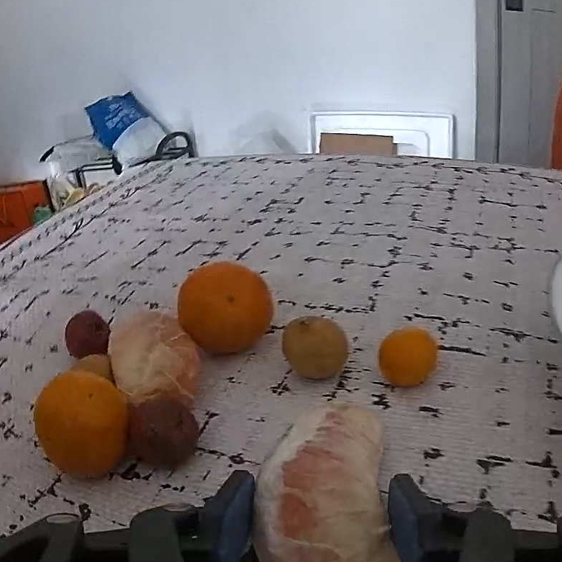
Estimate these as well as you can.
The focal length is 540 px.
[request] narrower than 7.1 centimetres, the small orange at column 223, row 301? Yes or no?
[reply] yes
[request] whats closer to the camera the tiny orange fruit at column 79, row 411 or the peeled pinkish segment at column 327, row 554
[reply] That's the peeled pinkish segment.
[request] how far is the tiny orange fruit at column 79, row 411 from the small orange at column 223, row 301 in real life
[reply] It's about 8.2 centimetres.
